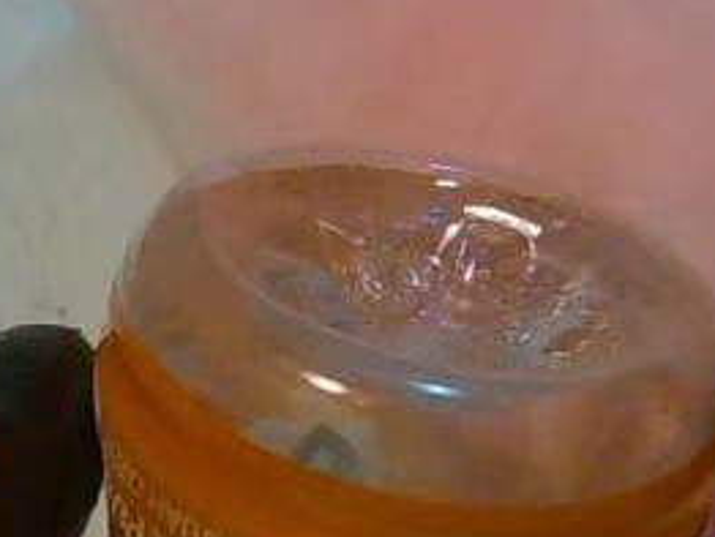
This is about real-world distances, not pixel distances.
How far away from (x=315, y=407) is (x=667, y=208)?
0.158 ft

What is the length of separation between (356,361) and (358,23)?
0.073 meters

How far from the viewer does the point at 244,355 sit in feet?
0.269

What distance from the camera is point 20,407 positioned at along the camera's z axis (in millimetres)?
81

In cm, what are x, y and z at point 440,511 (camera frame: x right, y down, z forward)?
(0.5, 1.6, 7.2)

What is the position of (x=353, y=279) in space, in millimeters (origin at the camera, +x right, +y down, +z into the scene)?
(0, 1, 99)

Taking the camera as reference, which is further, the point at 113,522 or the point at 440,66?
the point at 440,66

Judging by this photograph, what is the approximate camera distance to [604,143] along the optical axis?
11.9 centimetres

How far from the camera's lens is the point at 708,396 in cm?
9.2

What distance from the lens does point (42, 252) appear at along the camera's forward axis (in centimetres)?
33.4

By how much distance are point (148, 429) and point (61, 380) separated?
0.038 feet

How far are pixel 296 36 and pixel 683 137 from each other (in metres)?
0.061

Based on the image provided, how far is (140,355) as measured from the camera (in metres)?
0.084

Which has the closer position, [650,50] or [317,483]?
[317,483]

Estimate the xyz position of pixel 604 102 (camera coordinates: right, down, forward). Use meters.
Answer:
(0.026, -0.018, 0.119)

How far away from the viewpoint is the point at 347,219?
106 mm

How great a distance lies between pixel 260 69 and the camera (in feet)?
0.517

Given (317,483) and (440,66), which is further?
(440,66)

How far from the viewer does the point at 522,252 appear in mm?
103

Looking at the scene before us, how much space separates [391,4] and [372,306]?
0.058 meters

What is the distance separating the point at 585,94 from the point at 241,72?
58mm
